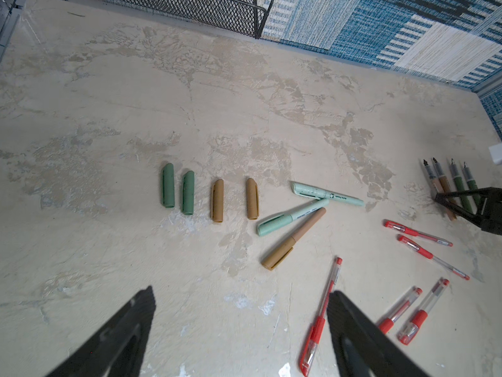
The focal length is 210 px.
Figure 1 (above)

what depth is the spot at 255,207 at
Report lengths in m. 0.314m or so.
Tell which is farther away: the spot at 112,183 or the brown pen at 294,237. The brown pen at 294,237 is the farther one.
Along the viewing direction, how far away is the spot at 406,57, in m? Roughly 0.575m from the viewpoint.
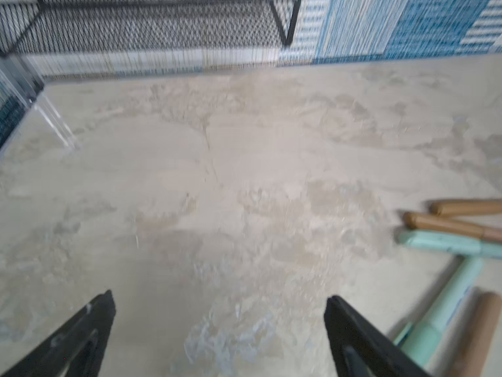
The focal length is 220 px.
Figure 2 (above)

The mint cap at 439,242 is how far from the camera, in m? Approximately 0.214m.
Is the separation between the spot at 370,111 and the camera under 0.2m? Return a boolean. False
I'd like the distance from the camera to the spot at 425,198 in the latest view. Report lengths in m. Looks like 0.255m.
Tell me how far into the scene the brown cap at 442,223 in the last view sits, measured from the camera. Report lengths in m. Looks like 0.227m.
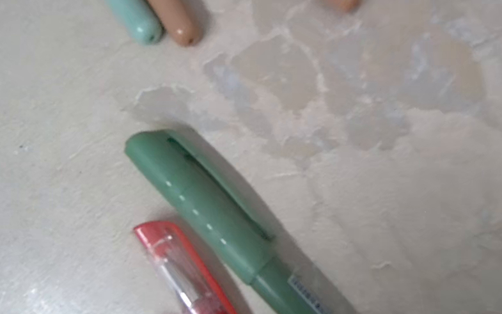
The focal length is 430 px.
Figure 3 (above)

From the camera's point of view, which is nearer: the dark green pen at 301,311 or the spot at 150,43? The dark green pen at 301,311 is nearer.
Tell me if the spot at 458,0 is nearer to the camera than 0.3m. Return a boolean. True
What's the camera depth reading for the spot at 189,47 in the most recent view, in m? Depth: 0.155m.
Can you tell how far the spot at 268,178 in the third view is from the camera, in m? 0.143m or so.
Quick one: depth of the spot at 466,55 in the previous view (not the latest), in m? 0.429m or so.
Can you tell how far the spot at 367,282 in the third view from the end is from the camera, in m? I'd estimate 0.347m.
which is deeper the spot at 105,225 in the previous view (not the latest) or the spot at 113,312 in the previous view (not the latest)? Looks like the spot at 105,225 in the previous view (not the latest).
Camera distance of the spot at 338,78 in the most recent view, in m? It's 0.143m away.
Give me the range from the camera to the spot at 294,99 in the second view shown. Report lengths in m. Roughly 0.330m.
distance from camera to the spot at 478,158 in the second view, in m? The camera is 0.294m from the spot at 478,158 in the second view.
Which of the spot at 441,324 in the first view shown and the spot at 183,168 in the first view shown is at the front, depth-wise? Should be the spot at 183,168 in the first view shown.
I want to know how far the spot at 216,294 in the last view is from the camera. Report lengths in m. About 0.135m.
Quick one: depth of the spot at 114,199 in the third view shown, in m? Looks like 0.153m.
